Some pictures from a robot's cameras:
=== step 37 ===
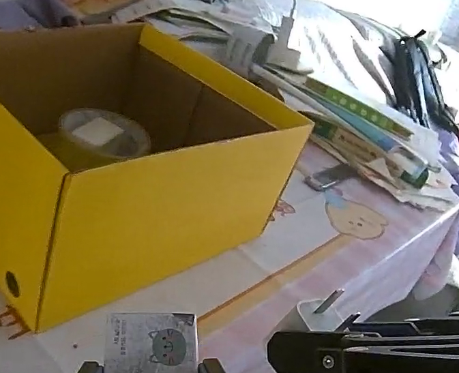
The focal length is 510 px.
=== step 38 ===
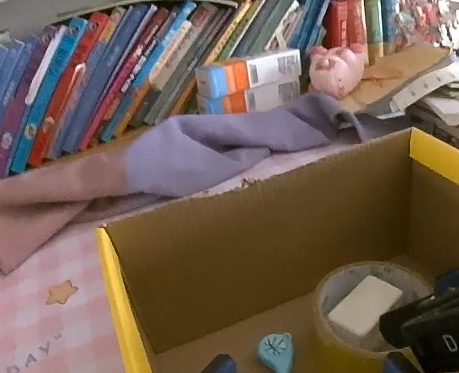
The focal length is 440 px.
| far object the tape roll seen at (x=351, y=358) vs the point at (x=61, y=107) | The point at (x=61, y=107) |
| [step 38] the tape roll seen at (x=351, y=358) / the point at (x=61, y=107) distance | 52 centimetres |
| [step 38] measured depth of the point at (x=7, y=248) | 46 centimetres |
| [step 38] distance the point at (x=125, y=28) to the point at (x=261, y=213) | 43 centimetres |
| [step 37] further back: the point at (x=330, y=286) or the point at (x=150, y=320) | The point at (x=330, y=286) |
